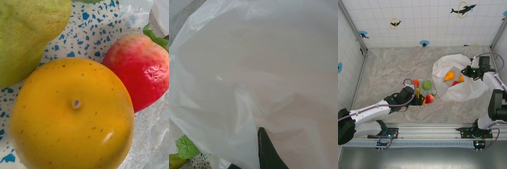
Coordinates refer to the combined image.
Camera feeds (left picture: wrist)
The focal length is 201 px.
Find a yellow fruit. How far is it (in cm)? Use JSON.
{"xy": [72, 120], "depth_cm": 9.6}
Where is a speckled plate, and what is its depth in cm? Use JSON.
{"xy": [97, 33], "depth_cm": 19.6}
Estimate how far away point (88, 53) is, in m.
0.188
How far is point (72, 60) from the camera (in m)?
0.118
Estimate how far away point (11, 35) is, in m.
0.099
